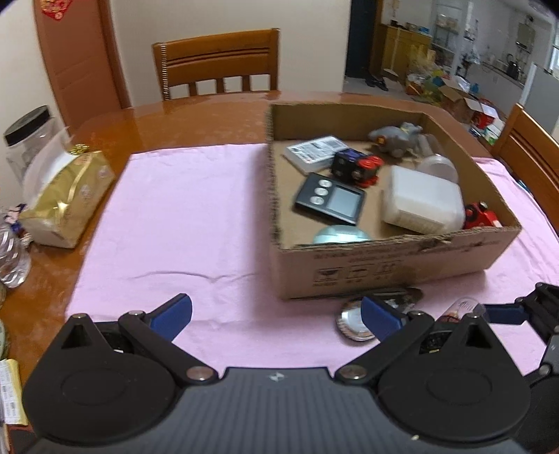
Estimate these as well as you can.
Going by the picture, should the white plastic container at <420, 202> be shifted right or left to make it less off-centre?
left
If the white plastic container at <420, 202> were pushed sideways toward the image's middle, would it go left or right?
left
